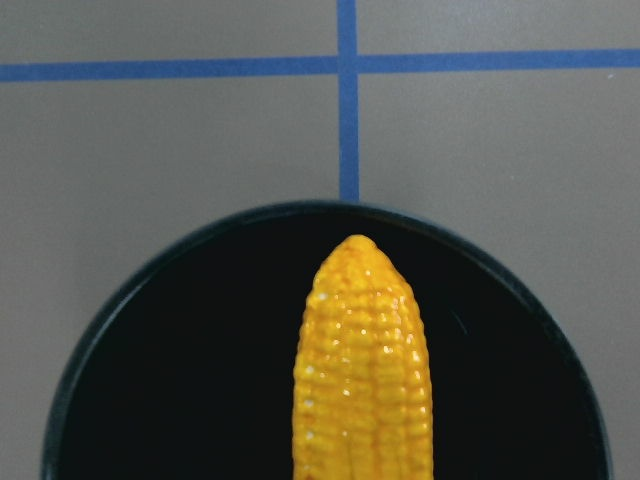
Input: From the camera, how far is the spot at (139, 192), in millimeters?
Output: Around 239 mm.
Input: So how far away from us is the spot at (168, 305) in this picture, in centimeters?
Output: Around 18.2 cm.
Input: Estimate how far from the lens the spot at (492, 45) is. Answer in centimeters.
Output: Around 23.7 cm.
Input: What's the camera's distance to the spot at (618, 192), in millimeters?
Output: Around 230 mm.
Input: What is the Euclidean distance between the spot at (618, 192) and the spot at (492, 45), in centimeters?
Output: Around 9.8 cm.
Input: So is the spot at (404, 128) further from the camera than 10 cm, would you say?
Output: Yes.
